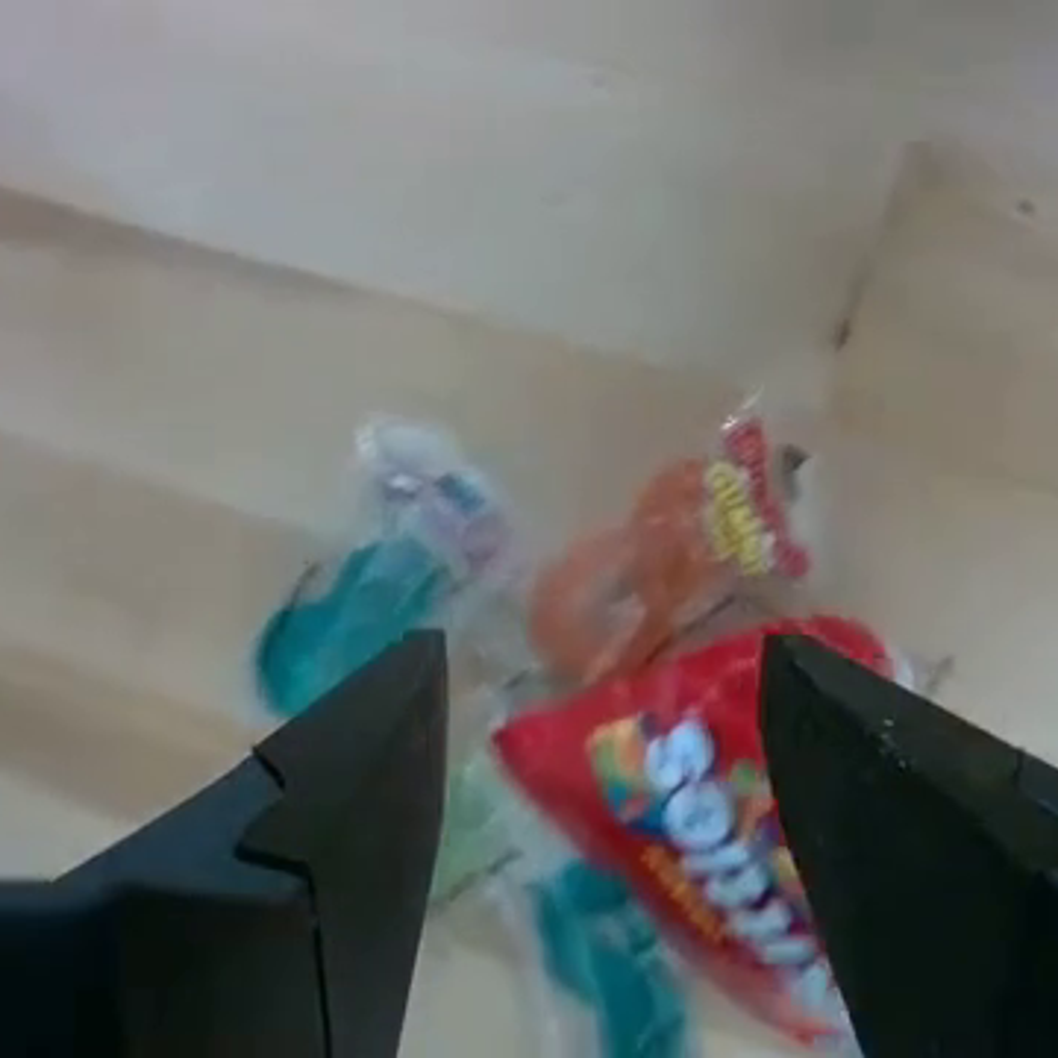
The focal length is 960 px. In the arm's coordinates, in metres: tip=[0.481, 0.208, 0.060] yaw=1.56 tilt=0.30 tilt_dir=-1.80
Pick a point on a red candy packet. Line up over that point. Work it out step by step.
Red candy packet: at (639, 762)
Going straight down, the gripper lands at: (699, 543)
Offset right in the image ≈ -0.005 m
Offset up in the image ≈ -0.029 m
Image right, in the arm's axes = (cos(yaw), sin(yaw)) = (cos(1.56), sin(1.56)) = (0.011, 1.000)
Image up, in the arm's axes = (-sin(yaw), cos(yaw)) = (-1.000, 0.011)
Move = offset right × image right + offset up × image up = -0.005 × (0.011, 1.000) + (-0.029) × (-1.000, 0.011) = (0.029, -0.005) m
Target = tip + move = (0.481, 0.208) + (0.029, -0.005) = (0.510, 0.203) m
Length of the move = √(0.029² + (-0.005)²) = 0.029 m
Lined up before the move (within 0.02 m)? 0.029 ≥ 0.02, so no
